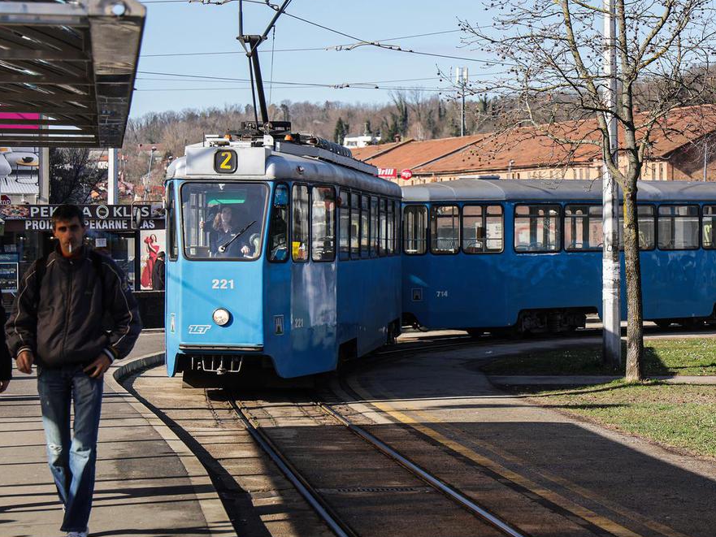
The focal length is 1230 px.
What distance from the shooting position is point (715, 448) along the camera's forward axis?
12080 mm

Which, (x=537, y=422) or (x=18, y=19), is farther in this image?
(x=537, y=422)

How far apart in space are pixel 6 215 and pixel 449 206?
446 inches

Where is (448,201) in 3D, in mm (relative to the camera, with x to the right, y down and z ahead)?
(1937, -1449, 26311)

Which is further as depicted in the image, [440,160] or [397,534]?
[440,160]

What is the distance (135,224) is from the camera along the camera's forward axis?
31.0 meters

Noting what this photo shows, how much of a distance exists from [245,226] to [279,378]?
9.55 ft

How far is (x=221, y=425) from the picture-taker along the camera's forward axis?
46.6ft

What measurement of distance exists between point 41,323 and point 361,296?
12.2 metres

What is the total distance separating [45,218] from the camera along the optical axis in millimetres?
30777

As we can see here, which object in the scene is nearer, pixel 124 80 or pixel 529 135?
pixel 124 80

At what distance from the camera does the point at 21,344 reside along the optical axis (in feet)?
23.6

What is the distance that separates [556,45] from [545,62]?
1.87 feet

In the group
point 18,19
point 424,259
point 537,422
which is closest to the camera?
point 18,19

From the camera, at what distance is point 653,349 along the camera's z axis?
74.4 ft

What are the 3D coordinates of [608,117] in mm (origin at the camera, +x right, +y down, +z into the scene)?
(3807, -2299, 18577)

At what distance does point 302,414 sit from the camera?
1515cm

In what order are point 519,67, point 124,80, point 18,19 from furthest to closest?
1. point 519,67
2. point 124,80
3. point 18,19

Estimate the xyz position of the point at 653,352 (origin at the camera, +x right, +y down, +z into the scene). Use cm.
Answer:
(534, 152, 2220)

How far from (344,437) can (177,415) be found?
271cm

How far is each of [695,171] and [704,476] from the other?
5395 cm

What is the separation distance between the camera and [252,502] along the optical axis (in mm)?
9733

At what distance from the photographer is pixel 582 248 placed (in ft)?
89.6
